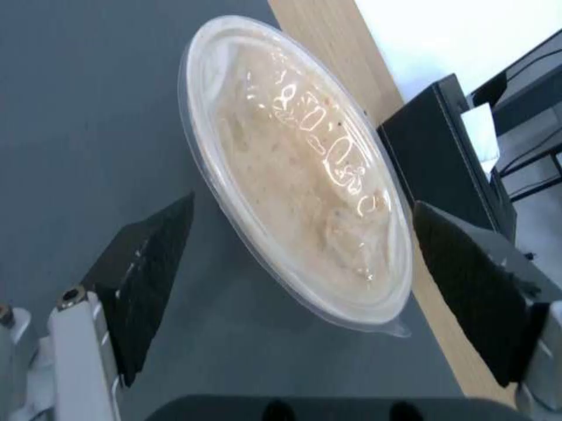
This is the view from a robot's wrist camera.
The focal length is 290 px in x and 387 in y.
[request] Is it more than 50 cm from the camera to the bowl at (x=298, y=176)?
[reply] no
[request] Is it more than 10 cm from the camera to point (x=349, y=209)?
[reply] yes
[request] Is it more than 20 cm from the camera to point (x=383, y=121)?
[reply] yes
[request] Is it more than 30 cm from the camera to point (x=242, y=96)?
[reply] no
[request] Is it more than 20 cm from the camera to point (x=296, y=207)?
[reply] yes
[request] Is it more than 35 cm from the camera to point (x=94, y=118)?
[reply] no
